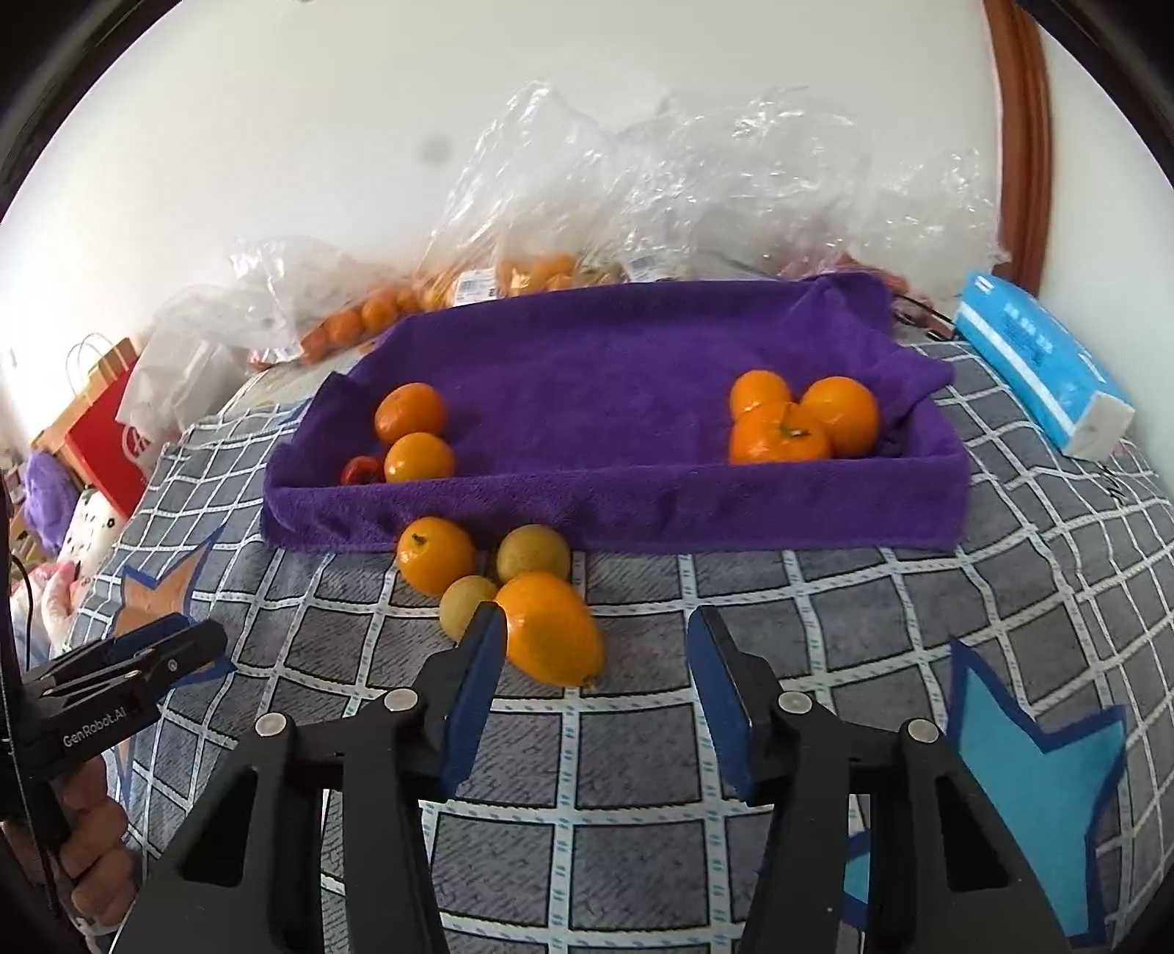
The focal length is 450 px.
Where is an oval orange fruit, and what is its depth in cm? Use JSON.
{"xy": [552, 634], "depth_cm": 13.3}
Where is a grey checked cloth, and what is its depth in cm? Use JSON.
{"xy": [593, 829], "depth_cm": 10.4}
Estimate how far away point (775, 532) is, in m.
0.164
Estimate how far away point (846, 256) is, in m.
0.327
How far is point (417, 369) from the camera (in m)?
0.298
